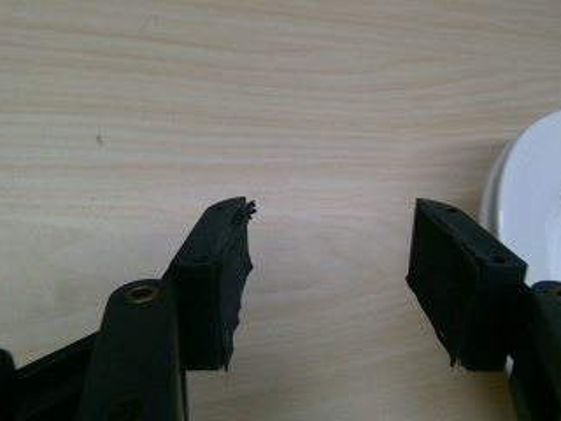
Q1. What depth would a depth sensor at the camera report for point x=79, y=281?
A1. 138 millimeters.

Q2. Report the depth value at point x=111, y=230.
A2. 150 millimeters.

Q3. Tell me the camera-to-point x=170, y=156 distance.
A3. 171 millimeters.

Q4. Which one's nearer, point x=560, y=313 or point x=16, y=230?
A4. Point x=560, y=313.

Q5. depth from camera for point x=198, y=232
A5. 84 millimeters.

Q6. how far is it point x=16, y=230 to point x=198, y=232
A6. 98 millimeters.

